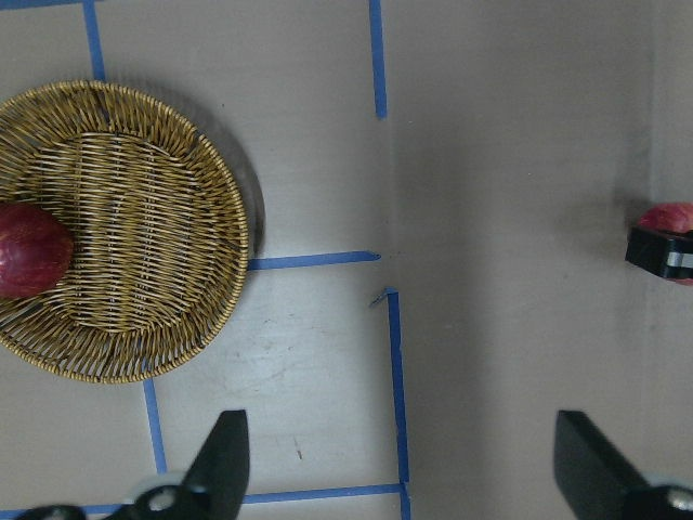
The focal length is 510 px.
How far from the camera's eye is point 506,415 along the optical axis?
1.620 ft

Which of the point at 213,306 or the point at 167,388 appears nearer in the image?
the point at 213,306

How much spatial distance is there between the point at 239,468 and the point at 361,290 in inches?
13.48

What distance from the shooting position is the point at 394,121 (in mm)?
441

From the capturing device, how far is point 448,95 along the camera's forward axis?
0.437 metres

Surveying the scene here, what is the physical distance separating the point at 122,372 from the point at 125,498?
15.8cm

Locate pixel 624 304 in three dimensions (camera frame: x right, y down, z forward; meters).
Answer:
(0.252, 0.043, 0.474)

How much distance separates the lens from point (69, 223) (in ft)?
1.461

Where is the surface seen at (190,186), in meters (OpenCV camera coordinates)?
(-0.145, -0.064, 0.443)

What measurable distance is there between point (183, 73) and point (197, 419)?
32.1 cm

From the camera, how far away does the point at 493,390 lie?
0.489 meters

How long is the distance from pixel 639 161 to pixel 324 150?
0.280 metres

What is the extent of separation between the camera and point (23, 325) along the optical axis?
443 mm

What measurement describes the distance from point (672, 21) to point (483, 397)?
0.372 m

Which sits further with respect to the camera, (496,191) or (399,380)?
(399,380)

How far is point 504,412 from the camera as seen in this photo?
493 mm

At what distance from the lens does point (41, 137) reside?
42.6cm

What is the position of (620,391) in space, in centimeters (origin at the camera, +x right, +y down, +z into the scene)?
(25.8, 12.8, 49.1)

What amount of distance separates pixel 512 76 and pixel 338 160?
0.166m

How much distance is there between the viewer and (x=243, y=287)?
467 mm

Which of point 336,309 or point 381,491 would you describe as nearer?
point 336,309
